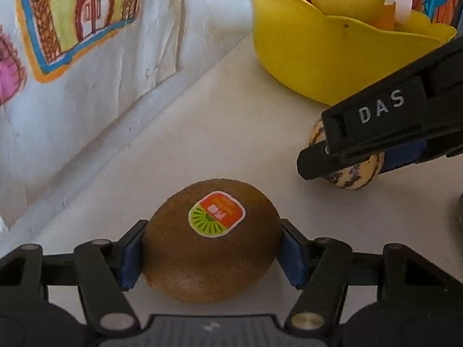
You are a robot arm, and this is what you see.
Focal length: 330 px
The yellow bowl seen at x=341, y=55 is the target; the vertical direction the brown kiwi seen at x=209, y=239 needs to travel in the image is up.
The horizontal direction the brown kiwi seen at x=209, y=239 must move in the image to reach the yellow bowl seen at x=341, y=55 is right.
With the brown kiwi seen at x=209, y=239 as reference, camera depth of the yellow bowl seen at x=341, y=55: farther.
